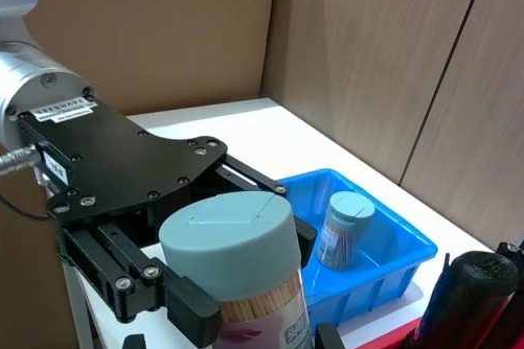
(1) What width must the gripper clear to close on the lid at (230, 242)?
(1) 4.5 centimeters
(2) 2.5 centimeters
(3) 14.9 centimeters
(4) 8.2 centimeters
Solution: 1
